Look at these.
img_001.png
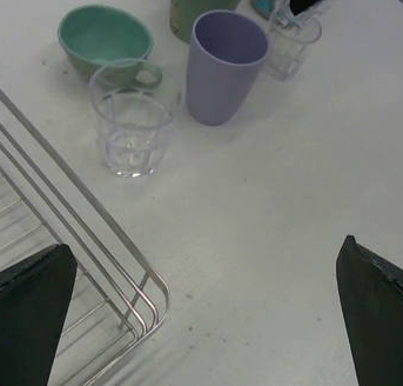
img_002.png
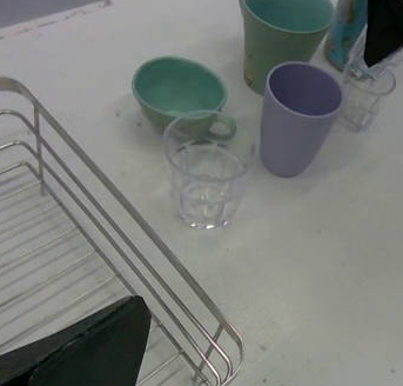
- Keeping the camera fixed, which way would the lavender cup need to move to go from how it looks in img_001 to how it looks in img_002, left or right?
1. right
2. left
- 1
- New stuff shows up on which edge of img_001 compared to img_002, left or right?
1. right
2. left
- 1
